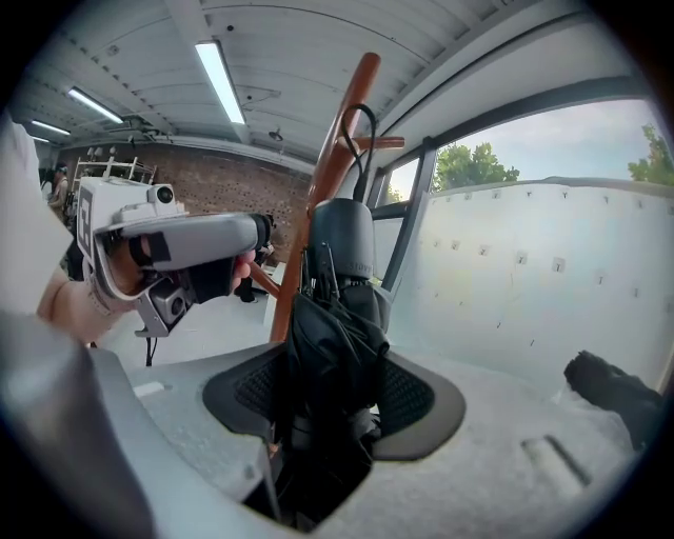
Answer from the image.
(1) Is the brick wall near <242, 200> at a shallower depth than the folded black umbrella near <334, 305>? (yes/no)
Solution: no
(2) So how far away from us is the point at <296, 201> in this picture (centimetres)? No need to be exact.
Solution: roughly 290 centimetres
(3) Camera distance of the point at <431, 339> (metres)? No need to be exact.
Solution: roughly 0.84 metres
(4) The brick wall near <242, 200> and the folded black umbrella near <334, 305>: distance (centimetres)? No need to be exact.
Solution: roughly 333 centimetres
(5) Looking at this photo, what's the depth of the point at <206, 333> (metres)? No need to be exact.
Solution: roughly 1.67 metres
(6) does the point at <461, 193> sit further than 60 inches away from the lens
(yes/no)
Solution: no
